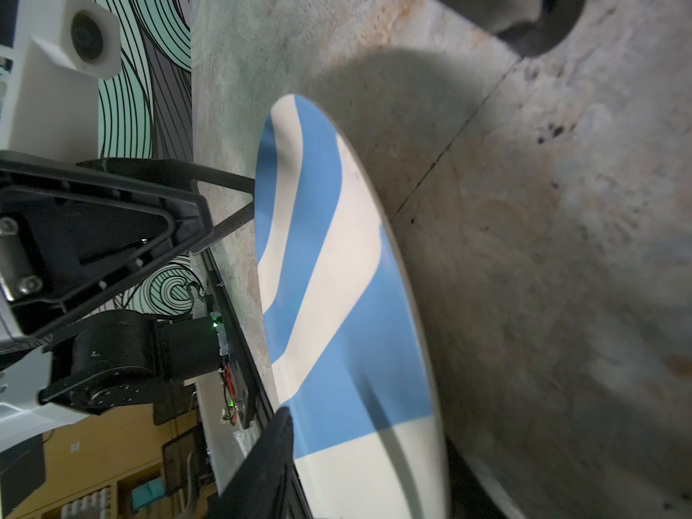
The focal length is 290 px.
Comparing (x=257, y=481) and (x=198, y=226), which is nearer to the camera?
(x=257, y=481)

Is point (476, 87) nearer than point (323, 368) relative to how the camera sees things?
Yes

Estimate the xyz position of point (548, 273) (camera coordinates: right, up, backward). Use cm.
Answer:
(4.9, -0.3, -7.0)

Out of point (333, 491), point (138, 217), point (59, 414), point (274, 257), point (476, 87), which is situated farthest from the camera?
point (59, 414)

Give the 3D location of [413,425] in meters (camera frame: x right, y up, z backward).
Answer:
(0.017, -0.038, -0.071)

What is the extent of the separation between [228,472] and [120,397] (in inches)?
11.86

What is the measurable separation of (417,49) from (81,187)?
12.8cm

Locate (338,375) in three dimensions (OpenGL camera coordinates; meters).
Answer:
(-0.002, -0.041, -0.112)

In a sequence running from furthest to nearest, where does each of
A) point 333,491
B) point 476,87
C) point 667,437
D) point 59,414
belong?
point 59,414, point 333,491, point 476,87, point 667,437

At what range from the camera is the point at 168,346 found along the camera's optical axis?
0.315 meters

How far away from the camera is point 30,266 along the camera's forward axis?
111 mm

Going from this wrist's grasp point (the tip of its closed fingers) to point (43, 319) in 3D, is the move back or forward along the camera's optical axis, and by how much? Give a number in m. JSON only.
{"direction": "forward", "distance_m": 0.018}

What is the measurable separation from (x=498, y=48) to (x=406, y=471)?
0.101m

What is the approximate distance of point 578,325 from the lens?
66 mm

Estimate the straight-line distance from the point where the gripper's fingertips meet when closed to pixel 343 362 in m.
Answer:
0.018

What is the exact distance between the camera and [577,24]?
2.34 inches

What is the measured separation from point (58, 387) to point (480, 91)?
0.359m

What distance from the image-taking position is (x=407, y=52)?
0.096 m

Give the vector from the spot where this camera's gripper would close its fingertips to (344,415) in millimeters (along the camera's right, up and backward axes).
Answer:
(-1, -6, -16)

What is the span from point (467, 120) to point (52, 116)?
180mm

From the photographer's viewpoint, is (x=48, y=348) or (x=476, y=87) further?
(x=48, y=348)

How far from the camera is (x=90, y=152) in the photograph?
0.151m

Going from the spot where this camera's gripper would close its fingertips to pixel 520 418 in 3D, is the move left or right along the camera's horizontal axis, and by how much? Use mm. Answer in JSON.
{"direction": "right", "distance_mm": 47}

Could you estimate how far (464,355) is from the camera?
9.3 cm

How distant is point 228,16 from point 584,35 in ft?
0.967

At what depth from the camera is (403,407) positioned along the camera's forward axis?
73 millimetres

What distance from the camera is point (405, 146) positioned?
10.1cm
